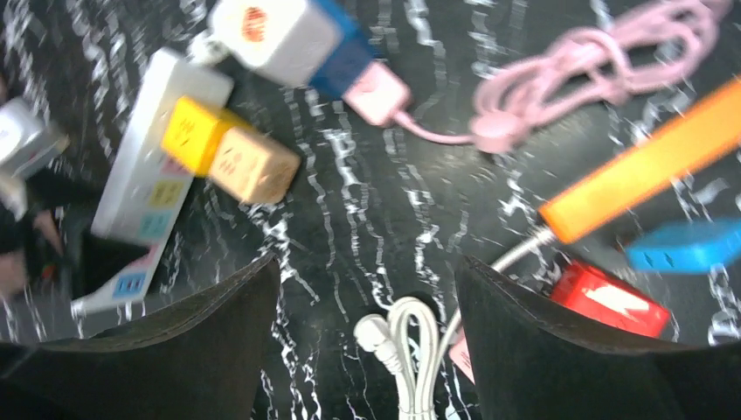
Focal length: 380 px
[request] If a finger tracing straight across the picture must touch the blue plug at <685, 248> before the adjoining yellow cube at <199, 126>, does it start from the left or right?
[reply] right
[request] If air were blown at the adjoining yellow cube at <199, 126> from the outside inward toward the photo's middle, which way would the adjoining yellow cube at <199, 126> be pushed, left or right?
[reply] right
